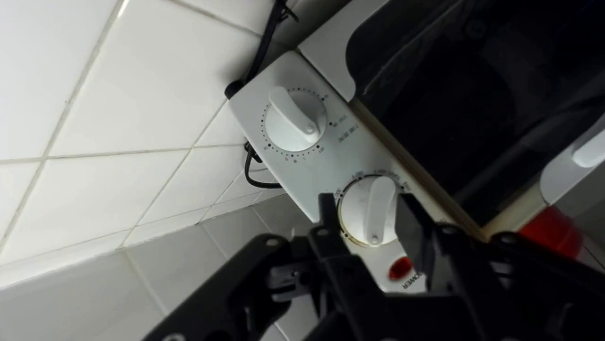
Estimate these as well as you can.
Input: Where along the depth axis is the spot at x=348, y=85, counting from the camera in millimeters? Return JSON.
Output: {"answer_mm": 218}
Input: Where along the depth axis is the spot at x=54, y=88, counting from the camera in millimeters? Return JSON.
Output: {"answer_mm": 160}
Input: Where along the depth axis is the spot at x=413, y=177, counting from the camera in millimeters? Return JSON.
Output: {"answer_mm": 202}
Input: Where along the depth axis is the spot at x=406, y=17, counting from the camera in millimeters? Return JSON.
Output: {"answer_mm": 232}
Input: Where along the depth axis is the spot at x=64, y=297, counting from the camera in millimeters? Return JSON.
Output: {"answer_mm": 281}
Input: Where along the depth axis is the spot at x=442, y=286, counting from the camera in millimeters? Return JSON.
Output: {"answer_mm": 108}
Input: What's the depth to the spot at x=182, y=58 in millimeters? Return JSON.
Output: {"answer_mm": 200}
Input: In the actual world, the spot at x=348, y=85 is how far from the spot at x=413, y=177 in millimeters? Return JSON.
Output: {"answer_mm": 70}
